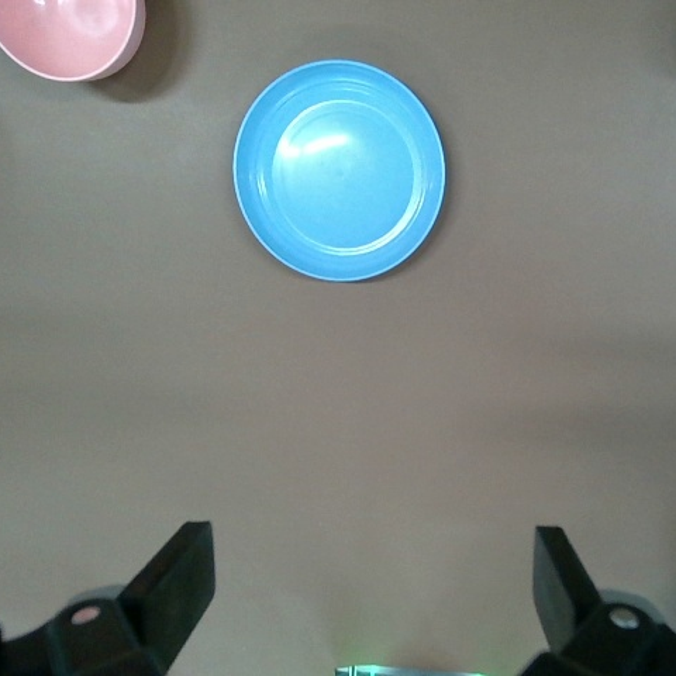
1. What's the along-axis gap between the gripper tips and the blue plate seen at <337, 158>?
14.9in
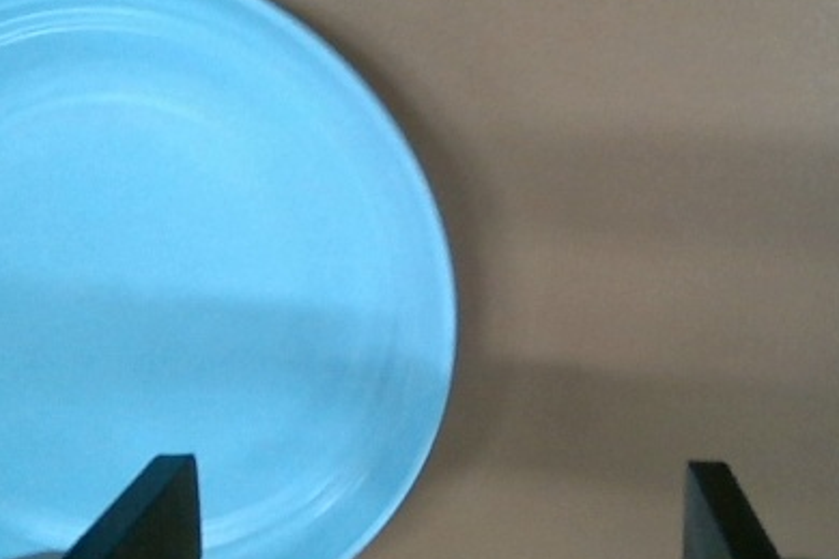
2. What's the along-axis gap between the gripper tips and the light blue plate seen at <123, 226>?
2.9in
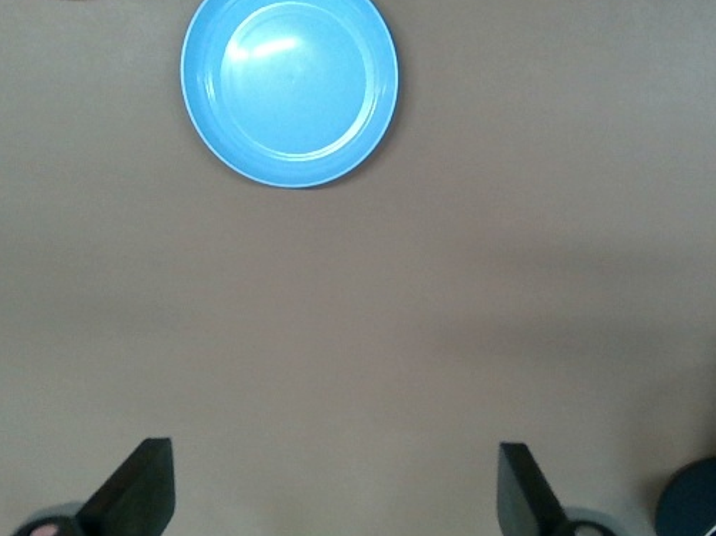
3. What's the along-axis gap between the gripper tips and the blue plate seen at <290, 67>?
14.8in
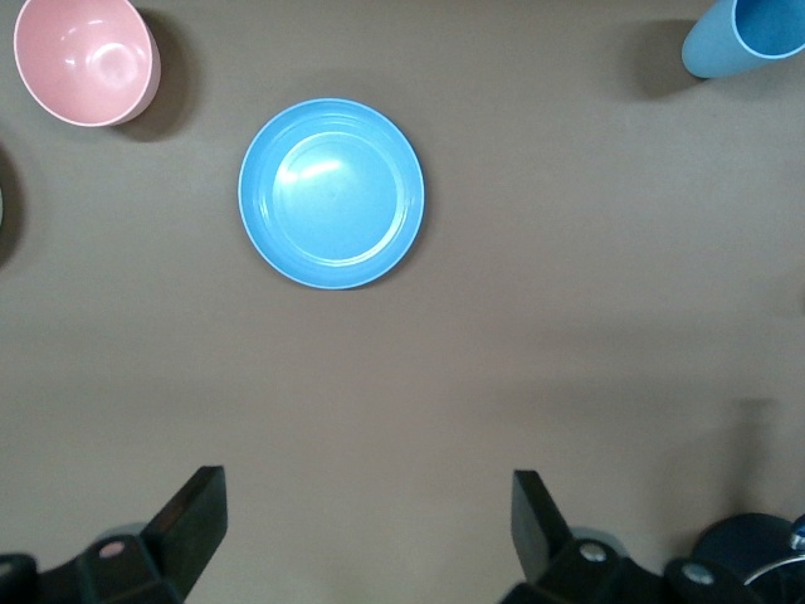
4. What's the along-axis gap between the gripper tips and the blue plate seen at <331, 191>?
15.2in
